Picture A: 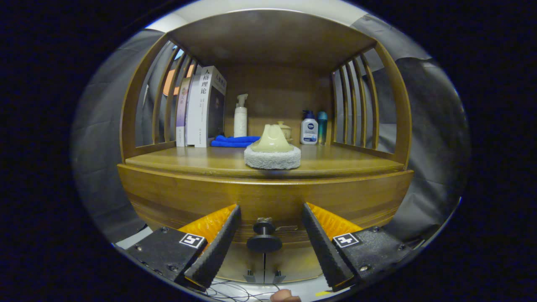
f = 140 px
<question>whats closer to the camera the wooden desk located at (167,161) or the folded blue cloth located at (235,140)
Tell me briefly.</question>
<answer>The wooden desk is closer.</answer>
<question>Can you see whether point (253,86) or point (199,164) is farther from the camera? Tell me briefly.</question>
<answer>My answer is point (253,86).</answer>
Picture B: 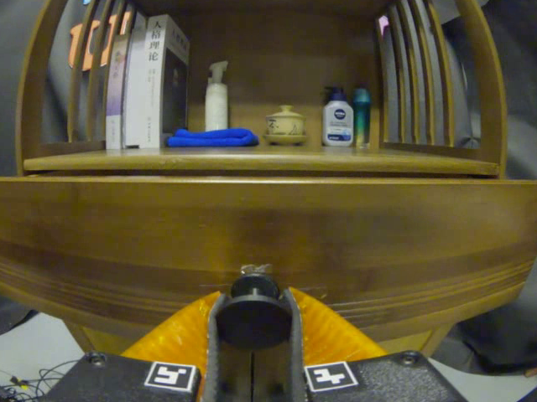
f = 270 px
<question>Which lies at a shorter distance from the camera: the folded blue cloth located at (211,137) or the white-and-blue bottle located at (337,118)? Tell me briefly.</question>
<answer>The folded blue cloth is closer.</answer>
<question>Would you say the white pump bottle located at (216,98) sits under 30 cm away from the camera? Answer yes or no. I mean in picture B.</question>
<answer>no</answer>
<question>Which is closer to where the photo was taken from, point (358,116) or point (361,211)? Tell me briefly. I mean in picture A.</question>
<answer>Point (361,211) is nearer.</answer>
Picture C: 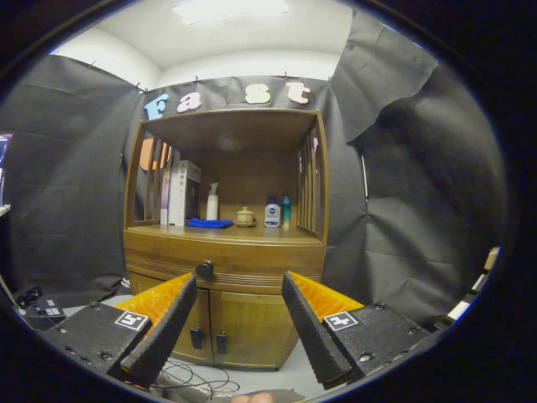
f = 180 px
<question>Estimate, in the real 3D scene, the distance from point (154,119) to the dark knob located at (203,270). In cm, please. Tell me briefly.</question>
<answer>I get 54.8 cm.</answer>
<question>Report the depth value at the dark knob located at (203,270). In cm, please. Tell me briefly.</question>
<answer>Roughly 35.6 cm from the viewpoint.</answer>
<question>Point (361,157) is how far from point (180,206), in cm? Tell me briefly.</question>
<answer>Around 107.1 cm, point to point.</answer>
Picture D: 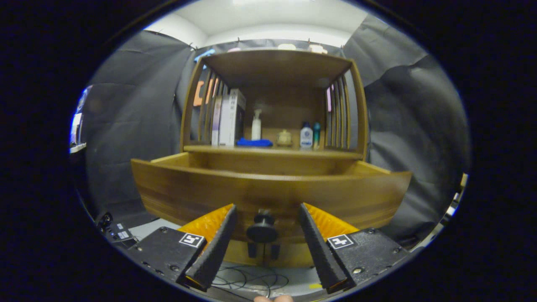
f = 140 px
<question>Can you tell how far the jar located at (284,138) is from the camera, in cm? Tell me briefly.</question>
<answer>60.4 cm.</answer>
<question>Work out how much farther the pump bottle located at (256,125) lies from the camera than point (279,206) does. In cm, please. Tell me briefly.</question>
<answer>About 47.4 cm.</answer>
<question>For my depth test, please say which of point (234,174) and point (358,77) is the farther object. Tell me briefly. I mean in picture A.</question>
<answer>Probably point (358,77).</answer>
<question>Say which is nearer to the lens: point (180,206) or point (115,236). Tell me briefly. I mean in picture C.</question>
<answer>Point (180,206), I think.</answer>
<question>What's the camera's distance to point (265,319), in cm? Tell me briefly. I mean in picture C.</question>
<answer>Its depth is about 38.1 cm.</answer>
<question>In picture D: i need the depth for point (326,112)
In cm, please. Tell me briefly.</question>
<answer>The camera is 63.0 cm from point (326,112).</answer>
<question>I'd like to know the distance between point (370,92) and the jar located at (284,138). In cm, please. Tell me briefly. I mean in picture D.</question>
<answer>I'd say 91.0 cm.</answer>
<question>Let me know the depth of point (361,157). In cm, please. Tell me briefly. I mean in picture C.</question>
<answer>I'd estimate 100.9 cm.</answer>
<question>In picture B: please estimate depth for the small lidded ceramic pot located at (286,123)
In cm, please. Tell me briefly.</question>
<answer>Around 46.6 cm.</answer>
